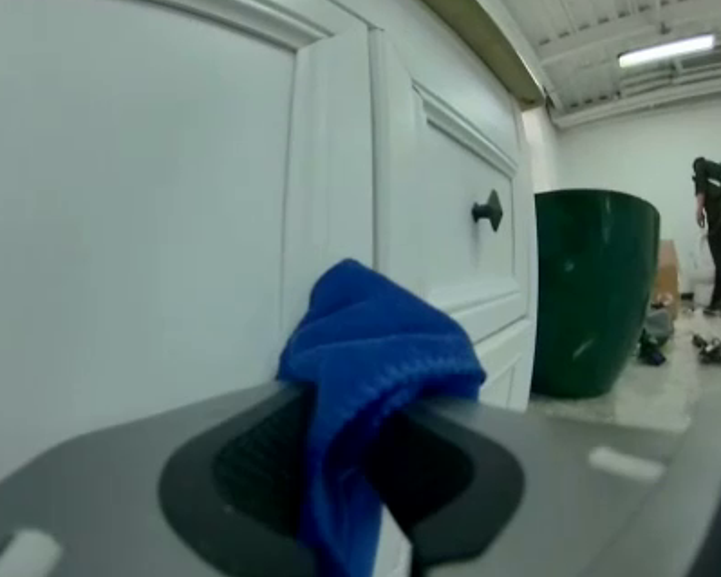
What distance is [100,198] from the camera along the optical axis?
0.206ft

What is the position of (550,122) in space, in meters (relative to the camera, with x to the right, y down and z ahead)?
(2.788, -2.226, 3.079)

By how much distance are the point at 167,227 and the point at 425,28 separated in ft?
0.861

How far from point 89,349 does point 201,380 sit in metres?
0.042

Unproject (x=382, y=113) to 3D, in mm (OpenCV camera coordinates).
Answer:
(15, -100, 137)

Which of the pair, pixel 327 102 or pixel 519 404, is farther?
pixel 519 404

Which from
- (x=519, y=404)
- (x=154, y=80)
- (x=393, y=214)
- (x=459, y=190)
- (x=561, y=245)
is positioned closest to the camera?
(x=154, y=80)

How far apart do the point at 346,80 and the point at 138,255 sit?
0.132m

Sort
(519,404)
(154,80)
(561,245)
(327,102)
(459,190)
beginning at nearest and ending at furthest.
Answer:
(154,80), (327,102), (459,190), (519,404), (561,245)

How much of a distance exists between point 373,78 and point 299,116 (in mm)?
64

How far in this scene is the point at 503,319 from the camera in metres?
0.280

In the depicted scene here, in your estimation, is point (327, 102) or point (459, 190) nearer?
point (327, 102)

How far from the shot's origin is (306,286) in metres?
0.116

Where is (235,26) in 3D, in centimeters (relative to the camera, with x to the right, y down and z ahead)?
(-5.4, -11.7, 8.0)

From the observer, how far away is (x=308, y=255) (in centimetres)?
11.6

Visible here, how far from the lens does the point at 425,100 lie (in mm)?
162

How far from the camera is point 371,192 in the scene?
0.137 metres

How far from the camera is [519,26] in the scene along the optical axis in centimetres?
183.3

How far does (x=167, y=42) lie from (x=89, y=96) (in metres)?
0.039

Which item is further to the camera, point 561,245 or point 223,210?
point 561,245

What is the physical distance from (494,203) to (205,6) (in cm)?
24.3

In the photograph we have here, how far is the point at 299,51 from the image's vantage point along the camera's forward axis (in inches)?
4.02

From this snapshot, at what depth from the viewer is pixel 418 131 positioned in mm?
159
